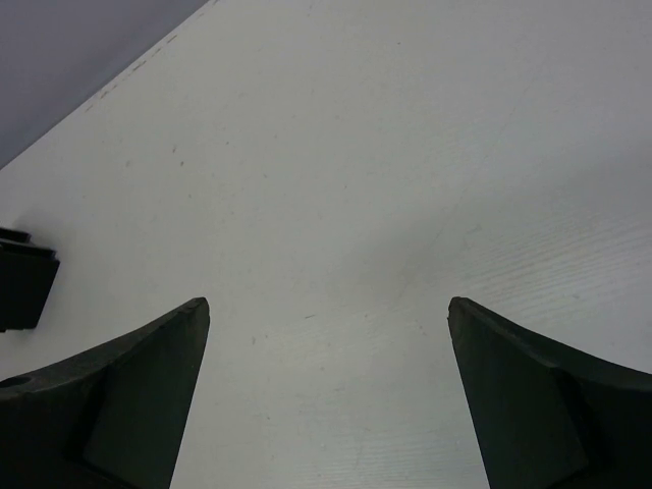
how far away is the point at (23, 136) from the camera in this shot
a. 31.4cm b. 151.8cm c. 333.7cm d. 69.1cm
d
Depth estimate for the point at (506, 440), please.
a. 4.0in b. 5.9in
a
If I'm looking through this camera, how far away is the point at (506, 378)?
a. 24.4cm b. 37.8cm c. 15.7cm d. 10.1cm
d
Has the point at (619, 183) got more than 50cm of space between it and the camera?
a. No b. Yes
a
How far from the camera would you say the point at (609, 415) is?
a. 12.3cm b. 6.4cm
b
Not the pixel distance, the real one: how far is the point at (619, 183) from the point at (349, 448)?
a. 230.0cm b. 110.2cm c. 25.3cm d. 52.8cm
c
